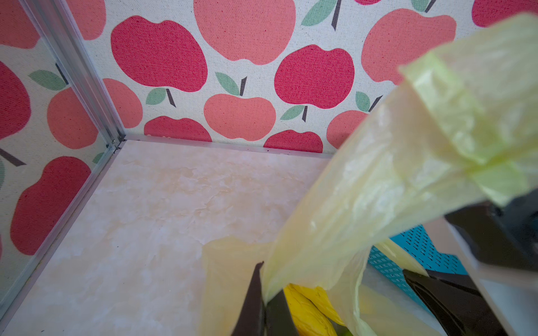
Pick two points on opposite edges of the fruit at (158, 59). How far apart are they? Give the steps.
Physical size ≈ 13.2 cm
Edges: (154, 86), (164, 21)
Size in pixels = √((164 − 154)² + (86 − 21)²) = 66 px
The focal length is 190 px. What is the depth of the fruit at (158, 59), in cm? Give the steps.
Depth = focal length × physical size / size in pixels = 190 × 13.2 / 66 = 38.0 cm
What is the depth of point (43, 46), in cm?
33.6
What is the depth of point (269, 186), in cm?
46.1
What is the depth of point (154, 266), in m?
0.32
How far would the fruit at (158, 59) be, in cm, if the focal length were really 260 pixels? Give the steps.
Depth = focal length × physical size / size in pixels = 260 × 13.2 / 66 = 52.0 cm
